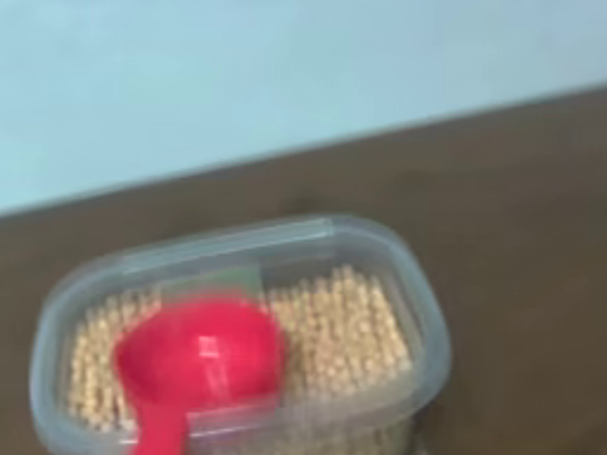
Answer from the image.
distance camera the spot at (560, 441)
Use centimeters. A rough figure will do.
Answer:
33 centimeters.
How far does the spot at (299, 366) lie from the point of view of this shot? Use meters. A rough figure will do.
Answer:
0.32 meters.
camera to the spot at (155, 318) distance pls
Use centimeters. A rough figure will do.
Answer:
30 centimeters.
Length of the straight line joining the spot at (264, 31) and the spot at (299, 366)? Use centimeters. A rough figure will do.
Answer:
28 centimeters.
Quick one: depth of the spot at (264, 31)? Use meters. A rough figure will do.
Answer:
0.53 meters.
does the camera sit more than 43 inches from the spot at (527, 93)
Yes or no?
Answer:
No.
